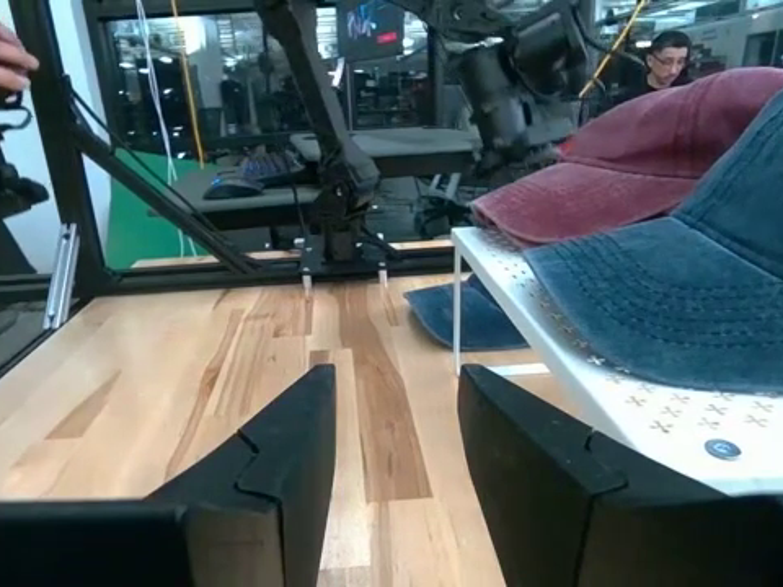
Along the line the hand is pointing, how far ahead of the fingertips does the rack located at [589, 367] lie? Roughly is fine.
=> Around 9 centimeters.
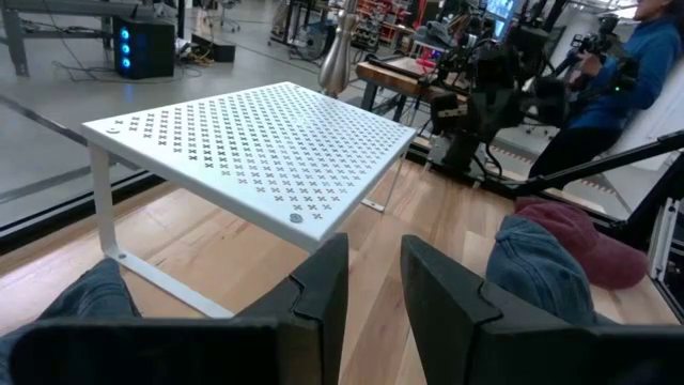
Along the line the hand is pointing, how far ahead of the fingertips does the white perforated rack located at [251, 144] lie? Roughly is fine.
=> Around 22 centimeters.
